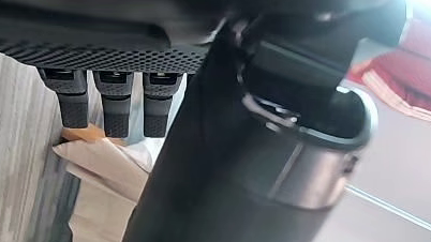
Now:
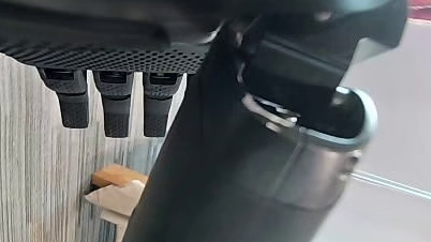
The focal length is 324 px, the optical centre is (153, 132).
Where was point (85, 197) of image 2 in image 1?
[53, 149]
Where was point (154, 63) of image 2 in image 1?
on the gripper
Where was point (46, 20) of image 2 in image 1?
on the gripper
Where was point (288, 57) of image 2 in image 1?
on the gripper
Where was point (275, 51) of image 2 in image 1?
on the gripper
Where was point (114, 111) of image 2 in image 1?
on the gripper
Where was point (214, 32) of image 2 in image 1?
on the gripper
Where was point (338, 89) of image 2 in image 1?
on the gripper
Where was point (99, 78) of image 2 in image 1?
on the gripper
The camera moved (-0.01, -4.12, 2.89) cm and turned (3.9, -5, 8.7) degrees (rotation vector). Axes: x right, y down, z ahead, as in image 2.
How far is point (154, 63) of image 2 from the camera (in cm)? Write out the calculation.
Match in image 1: it moves with the camera, so can't triangulate
Depth ≈ 10.7 cm
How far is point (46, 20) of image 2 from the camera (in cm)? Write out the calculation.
Match in image 1: it moves with the camera, so can't triangulate
Depth ≈ 6.1 cm
